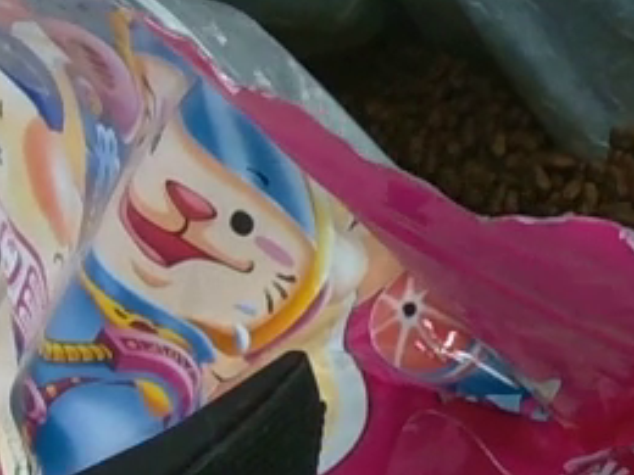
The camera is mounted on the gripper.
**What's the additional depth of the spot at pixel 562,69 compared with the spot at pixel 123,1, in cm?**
About 11.5 centimeters.

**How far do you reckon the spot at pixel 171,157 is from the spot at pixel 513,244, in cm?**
About 9.1 centimeters.

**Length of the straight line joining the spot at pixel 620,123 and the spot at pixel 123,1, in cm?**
About 15.9 centimeters.

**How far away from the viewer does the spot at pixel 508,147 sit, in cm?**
About 30.7 centimeters.

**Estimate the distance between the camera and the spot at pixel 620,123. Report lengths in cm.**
About 27.9 centimeters.

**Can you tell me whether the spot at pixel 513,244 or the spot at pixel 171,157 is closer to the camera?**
The spot at pixel 513,244.

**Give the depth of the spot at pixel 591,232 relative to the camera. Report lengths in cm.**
About 12.6 centimeters.

